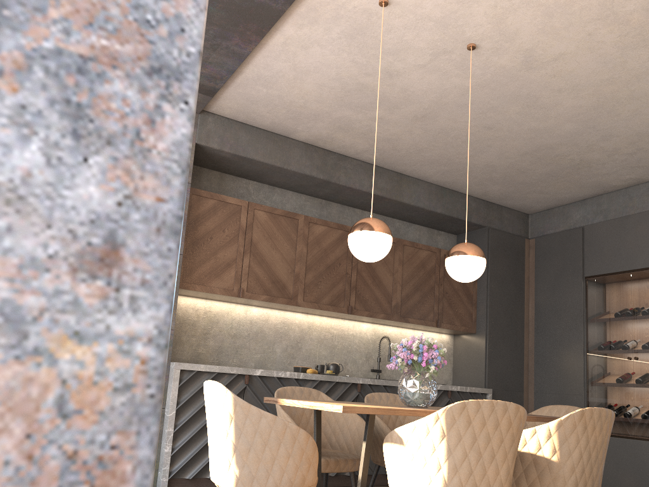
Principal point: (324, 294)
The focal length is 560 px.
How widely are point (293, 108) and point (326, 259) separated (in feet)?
4.68

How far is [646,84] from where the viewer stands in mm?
3872

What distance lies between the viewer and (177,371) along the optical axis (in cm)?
422

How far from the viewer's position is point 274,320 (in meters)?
5.35

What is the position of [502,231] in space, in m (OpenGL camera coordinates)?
(2.05, 0.72, -6.42)

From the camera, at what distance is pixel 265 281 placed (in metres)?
4.96

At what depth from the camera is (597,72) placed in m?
3.77

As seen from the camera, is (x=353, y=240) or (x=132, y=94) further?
(x=353, y=240)

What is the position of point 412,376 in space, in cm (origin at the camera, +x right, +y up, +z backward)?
(47, -44, -297)

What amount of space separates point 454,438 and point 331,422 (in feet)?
4.99

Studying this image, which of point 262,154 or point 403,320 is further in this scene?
point 403,320

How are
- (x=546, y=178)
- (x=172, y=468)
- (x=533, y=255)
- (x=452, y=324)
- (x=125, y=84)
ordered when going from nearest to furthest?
(x=125, y=84)
(x=172, y=468)
(x=546, y=178)
(x=452, y=324)
(x=533, y=255)

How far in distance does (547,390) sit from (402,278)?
6.75 ft

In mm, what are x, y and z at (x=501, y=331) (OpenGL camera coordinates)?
(1964, -411, -6207)

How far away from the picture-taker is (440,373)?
6.35 m

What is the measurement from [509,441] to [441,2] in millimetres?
2468

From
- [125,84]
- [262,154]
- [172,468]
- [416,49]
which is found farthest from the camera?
[262,154]

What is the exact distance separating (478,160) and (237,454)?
3.99 metres

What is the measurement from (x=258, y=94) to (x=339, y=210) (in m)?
1.79

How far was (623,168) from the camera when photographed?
524 cm

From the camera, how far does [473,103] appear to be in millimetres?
4281

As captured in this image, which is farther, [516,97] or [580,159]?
[580,159]

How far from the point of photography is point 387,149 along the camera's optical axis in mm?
5199
